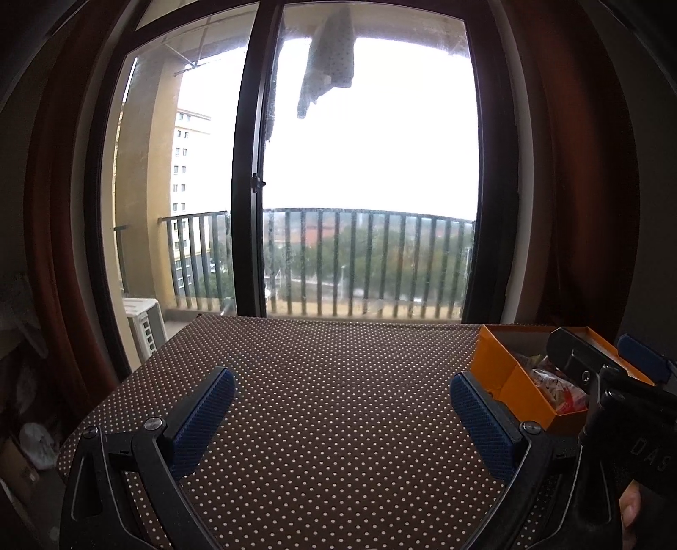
- Looking at this photo, what's the depth of the spot at column 404, row 81 in millimeters?
- 577 mm
- Depth-wise, the spot at column 263, row 194 or the spot at column 217, row 339: which comes first?
- the spot at column 217, row 339
- Distance of the spot at column 499, row 180 from the lens in millimeters?
- 625 mm
- Estimate the distance between the camera and the spot at column 462, row 461. Measure in millimeters.
- 269 mm
